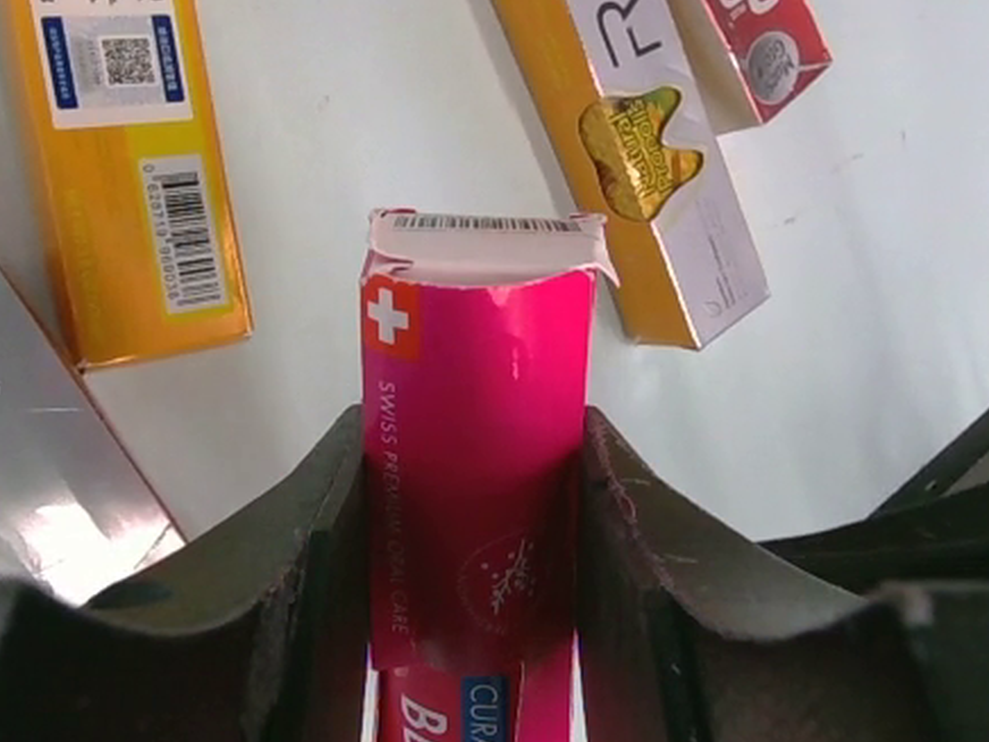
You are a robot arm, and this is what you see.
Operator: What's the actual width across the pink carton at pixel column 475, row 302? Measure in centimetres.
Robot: 2.9 centimeters.
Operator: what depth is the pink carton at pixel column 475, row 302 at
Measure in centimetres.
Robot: 10.6 centimeters.
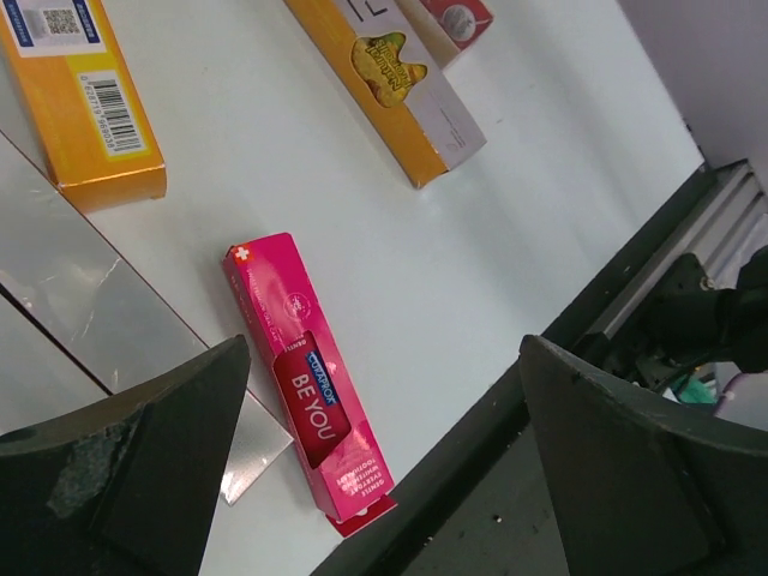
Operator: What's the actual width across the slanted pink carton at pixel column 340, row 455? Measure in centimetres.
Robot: 3.9 centimeters.
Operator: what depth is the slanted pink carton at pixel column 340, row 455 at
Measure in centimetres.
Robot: 25.6 centimeters.
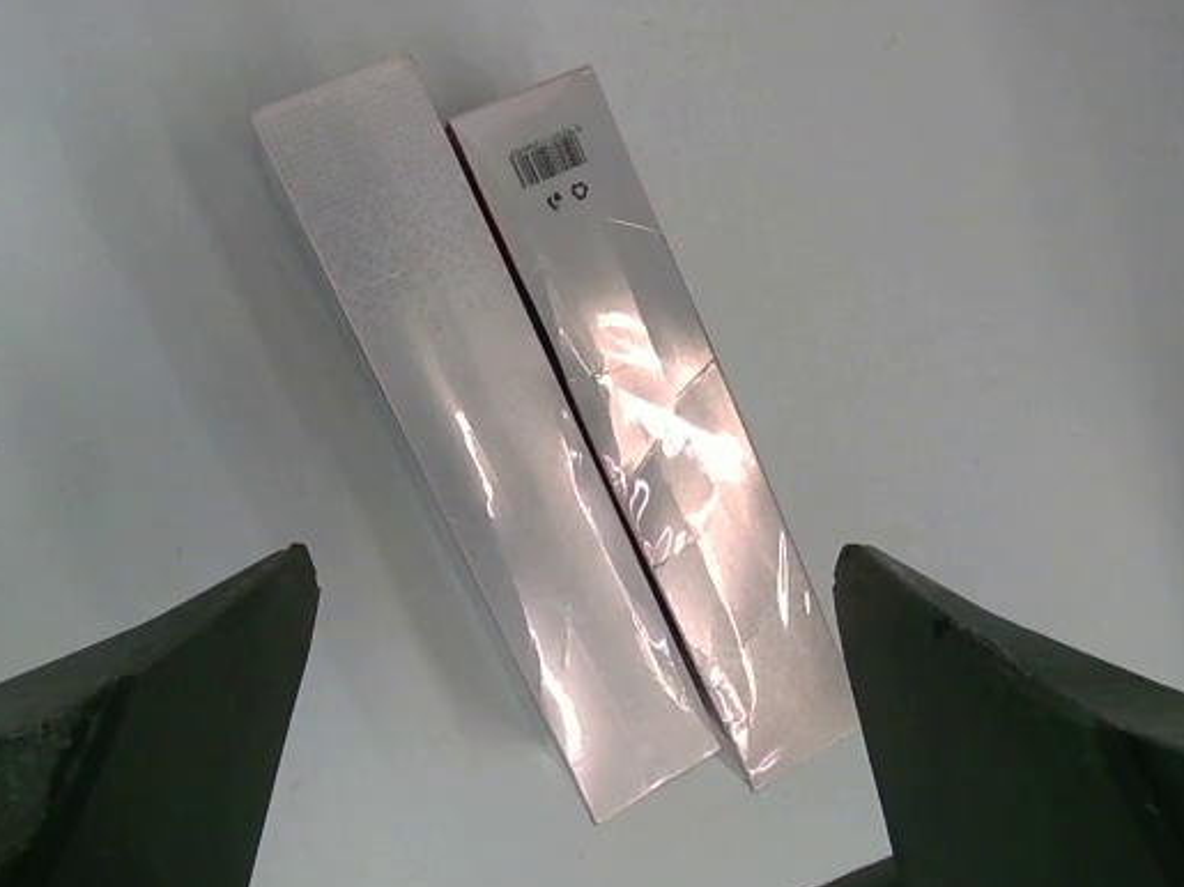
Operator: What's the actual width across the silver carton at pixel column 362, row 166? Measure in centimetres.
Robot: 4.0 centimeters.
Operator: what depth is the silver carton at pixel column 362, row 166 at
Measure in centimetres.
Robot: 21.2 centimeters.
